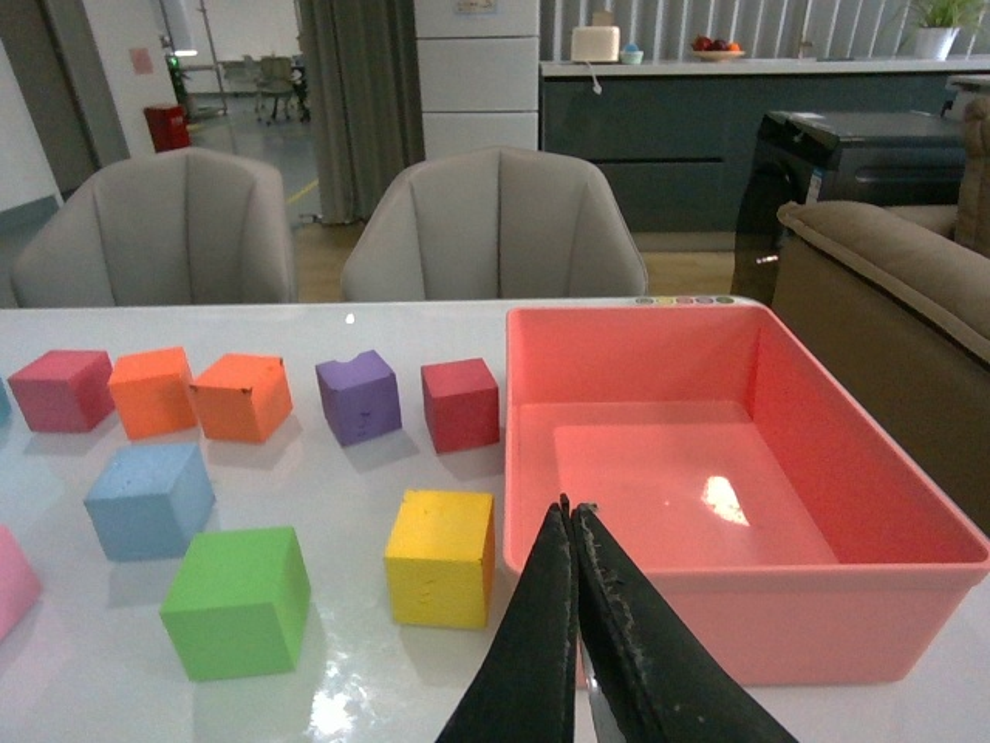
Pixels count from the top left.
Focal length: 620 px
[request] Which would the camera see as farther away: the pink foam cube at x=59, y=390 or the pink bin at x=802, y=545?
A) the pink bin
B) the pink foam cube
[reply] B
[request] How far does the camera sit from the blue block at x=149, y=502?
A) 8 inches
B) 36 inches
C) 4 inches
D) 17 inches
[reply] D
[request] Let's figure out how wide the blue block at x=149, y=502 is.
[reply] 4 inches
